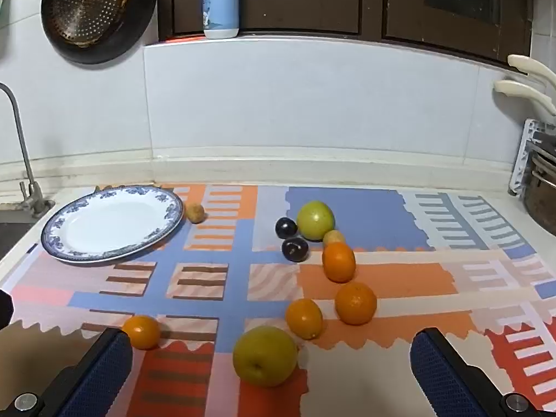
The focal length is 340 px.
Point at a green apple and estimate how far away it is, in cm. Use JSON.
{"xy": [265, 353], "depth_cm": 23.1}
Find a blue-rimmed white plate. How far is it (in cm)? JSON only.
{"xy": [112, 224], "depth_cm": 45.8}
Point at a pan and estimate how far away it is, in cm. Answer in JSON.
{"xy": [91, 23], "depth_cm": 40.8}
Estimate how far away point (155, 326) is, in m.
0.28
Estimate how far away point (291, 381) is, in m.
0.25
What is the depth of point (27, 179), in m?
0.58
